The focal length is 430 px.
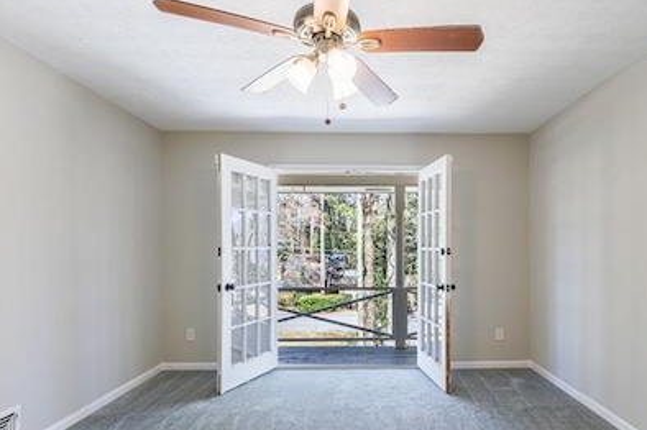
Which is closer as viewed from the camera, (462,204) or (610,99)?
(610,99)

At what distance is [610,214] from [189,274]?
137 inches

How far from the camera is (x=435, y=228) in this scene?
376cm

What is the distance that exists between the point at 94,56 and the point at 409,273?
384 cm

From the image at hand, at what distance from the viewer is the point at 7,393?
2.35m

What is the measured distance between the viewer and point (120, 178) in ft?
11.6

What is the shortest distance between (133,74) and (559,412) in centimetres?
360

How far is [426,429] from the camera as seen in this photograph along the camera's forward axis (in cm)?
258

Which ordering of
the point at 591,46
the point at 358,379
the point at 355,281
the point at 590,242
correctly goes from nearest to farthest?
the point at 591,46 < the point at 590,242 < the point at 358,379 < the point at 355,281

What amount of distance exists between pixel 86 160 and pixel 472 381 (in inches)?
134

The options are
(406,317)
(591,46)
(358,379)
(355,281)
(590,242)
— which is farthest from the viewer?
(355,281)

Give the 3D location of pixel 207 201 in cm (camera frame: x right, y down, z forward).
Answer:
(-106, -11, 418)

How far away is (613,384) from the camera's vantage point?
8.43 ft

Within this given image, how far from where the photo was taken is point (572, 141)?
3.26 metres

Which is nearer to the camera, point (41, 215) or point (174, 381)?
point (41, 215)

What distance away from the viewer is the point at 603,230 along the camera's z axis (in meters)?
2.78

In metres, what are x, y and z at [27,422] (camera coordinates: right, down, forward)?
(-1.65, 1.18, 2.46)

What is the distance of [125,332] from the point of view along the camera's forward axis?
350 cm

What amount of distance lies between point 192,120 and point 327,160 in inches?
48.0

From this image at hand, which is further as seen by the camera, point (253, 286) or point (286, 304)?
point (286, 304)

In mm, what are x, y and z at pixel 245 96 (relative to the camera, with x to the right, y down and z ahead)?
(-541, -834, 3254)

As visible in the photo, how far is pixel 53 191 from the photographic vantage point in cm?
280

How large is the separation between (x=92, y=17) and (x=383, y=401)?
9.57ft
